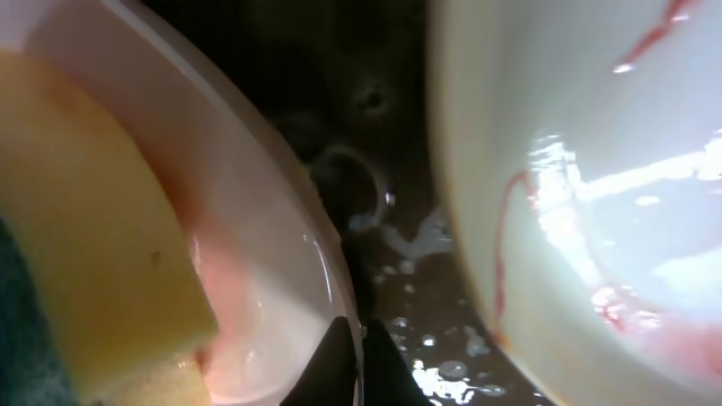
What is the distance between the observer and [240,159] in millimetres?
83

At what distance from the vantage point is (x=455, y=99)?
66 mm

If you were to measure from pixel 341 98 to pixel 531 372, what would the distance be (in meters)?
0.09

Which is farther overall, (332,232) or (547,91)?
(332,232)

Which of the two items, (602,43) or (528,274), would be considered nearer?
(602,43)

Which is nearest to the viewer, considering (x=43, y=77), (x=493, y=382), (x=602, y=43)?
(x=602, y=43)

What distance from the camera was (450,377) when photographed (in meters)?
0.11

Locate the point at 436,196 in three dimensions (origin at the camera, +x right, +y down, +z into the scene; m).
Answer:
(0.016, -0.001, 0.077)

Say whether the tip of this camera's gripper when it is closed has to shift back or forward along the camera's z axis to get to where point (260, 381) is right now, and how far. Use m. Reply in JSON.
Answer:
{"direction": "forward", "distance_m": 0.027}

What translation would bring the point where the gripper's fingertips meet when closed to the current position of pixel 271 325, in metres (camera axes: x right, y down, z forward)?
(-0.025, 0.002, 0.013)

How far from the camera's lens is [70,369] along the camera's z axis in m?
0.06

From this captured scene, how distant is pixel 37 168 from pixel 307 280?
0.06 meters

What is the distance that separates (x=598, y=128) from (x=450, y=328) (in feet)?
0.20

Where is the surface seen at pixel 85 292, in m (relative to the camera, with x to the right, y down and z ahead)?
(-0.049, 0.016, 0.065)

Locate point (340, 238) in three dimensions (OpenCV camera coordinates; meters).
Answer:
(-0.004, 0.009, 0.087)

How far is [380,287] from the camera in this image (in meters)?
0.09

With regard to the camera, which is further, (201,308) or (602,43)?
(201,308)

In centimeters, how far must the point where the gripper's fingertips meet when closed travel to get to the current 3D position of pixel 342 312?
0.7

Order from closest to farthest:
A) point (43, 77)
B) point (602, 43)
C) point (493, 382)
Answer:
point (602, 43), point (43, 77), point (493, 382)

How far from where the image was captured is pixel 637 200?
2.61 inches

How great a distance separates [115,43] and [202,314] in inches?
2.36

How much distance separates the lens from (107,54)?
0.08 metres

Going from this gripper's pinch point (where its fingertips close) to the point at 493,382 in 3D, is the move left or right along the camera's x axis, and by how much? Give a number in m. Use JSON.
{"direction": "right", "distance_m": 0.039}

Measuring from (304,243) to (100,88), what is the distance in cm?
5.7

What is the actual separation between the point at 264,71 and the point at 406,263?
2.10 inches

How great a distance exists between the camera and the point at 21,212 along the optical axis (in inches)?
2.47

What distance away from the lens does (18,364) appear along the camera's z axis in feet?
0.20
